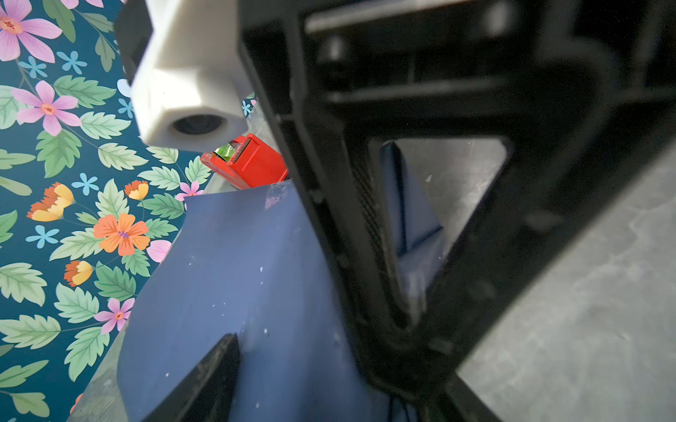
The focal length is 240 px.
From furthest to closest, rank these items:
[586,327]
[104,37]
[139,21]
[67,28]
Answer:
1. [104,37]
2. [67,28]
3. [586,327]
4. [139,21]

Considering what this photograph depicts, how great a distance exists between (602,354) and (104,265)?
606mm

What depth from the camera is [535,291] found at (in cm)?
10.9

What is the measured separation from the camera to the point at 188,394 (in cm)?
6.5

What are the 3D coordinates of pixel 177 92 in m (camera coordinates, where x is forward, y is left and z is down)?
(0.077, 0.048, -0.037)

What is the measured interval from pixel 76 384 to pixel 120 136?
0.414m

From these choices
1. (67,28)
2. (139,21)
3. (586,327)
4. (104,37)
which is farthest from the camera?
(104,37)

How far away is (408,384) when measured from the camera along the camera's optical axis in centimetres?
6.3

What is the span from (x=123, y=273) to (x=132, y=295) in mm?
44

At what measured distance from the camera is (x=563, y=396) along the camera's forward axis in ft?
0.294

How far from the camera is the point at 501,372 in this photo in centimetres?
10.3

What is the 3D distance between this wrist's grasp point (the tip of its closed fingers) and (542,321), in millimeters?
97

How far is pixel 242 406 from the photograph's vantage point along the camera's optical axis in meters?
0.079

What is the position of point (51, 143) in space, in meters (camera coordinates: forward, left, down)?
(0.385, 0.447, -0.108)

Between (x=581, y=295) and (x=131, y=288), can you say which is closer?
(x=581, y=295)

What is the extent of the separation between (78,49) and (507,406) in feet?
2.255

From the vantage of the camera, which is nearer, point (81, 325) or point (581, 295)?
point (581, 295)

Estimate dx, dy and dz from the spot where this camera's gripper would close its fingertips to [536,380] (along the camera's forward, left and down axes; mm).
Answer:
(2, -87, 13)

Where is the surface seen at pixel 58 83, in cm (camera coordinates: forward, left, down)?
(39.3, 44.5, -20.5)

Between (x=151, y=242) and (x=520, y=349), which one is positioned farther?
(x=151, y=242)

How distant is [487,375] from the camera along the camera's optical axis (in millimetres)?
105

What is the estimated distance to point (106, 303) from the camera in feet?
1.395

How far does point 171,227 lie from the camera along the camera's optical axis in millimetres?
500

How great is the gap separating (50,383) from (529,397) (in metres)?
0.622

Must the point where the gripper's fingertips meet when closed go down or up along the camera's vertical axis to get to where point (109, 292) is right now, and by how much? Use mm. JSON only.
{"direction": "down", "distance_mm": 84}

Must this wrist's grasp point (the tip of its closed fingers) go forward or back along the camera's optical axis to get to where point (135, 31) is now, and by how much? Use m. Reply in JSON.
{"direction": "back", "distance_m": 0.018}

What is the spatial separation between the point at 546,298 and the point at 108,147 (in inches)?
24.26
